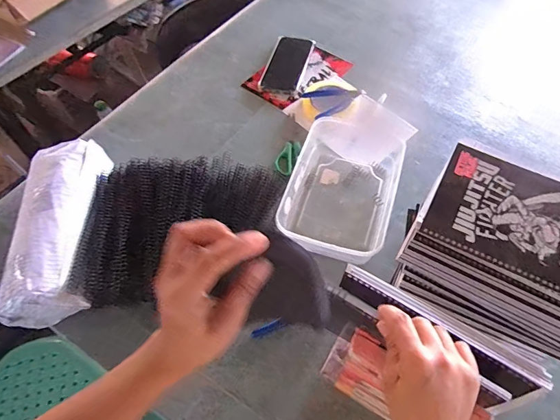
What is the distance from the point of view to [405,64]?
857 mm

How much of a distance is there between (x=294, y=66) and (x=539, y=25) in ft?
2.241

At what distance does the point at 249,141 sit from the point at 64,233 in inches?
13.20

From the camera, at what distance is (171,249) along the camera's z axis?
0.994 ft

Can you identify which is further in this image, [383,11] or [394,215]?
[383,11]

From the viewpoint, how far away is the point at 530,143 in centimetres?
70.6

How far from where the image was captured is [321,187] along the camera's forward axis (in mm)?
671

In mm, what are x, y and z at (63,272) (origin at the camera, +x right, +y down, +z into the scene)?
(-275, 80, 528)

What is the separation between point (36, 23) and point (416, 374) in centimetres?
138.1

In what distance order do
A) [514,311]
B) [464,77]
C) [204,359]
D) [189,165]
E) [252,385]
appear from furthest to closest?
[464,77] > [189,165] > [252,385] > [514,311] > [204,359]

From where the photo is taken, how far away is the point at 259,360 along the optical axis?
539 mm

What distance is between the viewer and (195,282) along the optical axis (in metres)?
0.285

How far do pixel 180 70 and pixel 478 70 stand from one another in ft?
2.115

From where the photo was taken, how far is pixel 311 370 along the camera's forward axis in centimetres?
51.7

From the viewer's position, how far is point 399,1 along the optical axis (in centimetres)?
103.1

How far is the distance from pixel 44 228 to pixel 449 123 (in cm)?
69.0

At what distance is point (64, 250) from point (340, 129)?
0.474 metres

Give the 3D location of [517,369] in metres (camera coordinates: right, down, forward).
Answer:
(0.212, 0.142, 0.338)

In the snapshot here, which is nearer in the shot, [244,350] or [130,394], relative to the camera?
[130,394]

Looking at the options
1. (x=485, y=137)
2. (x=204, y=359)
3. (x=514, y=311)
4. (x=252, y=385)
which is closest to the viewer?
(x=204, y=359)

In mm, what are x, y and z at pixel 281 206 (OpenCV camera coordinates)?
(4, -6, 584)

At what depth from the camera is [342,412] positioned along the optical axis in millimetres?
487
